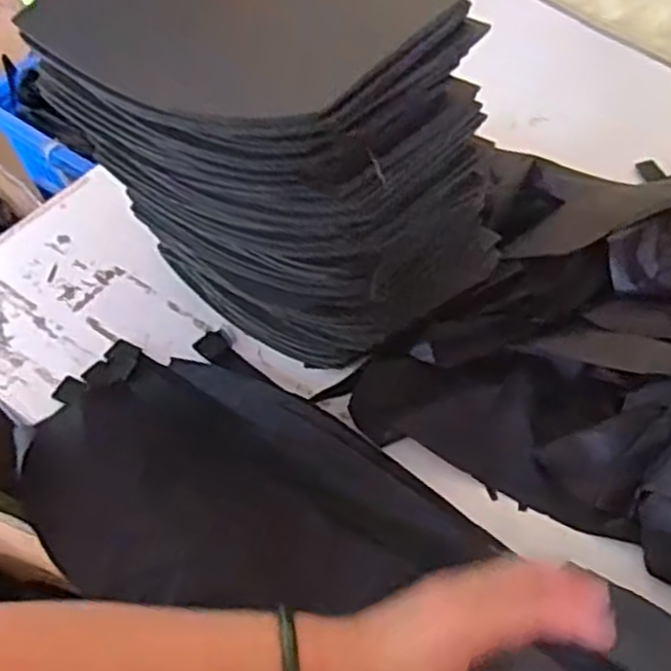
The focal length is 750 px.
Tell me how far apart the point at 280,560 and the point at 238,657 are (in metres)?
0.116

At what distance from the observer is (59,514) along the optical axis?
1.592 feet

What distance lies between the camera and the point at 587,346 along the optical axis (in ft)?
1.904

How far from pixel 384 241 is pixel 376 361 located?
0.350 ft

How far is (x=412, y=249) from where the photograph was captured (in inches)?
21.68

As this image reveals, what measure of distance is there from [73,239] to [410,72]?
1.284 feet

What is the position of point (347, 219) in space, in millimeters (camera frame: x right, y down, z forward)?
(10, -75, 497)

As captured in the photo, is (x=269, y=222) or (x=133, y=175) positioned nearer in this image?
(x=269, y=222)

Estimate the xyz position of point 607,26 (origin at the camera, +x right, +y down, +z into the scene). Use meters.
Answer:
(0.317, -0.357, 0.853)

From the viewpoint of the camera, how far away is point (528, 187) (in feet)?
2.103

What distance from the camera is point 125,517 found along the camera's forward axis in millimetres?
490

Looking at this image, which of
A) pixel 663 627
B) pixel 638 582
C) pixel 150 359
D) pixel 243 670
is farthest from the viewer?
pixel 150 359

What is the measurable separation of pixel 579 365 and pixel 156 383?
0.330 meters

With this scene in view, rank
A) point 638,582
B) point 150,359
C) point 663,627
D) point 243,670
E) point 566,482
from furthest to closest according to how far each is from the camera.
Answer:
point 150,359
point 566,482
point 638,582
point 663,627
point 243,670

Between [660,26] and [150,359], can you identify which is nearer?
[150,359]

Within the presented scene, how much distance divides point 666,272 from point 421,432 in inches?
9.33

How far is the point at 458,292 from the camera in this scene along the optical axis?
23.69 inches

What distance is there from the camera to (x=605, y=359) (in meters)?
0.570

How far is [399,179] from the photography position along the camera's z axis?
505 millimetres

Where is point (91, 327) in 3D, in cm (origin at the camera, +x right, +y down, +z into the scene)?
(-20.0, -0.5, 66.6)

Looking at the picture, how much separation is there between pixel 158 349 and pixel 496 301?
11.00 inches

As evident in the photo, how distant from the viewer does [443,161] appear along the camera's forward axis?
1.713ft
